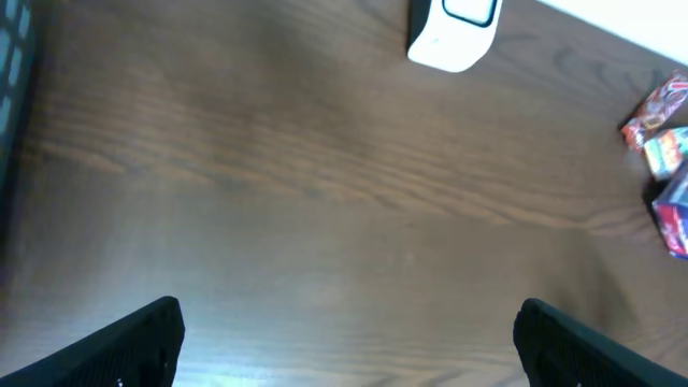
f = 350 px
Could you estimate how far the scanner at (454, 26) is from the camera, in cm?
Roughly 38 centimetres.

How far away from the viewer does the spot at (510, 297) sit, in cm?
I'd say 44 centimetres.

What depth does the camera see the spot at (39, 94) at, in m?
I'd estimate 0.29 metres.

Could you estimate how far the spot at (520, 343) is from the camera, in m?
It's about 0.09 metres away.

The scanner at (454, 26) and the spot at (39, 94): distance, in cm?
Roughly 40 centimetres.

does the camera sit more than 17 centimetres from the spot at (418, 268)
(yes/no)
yes

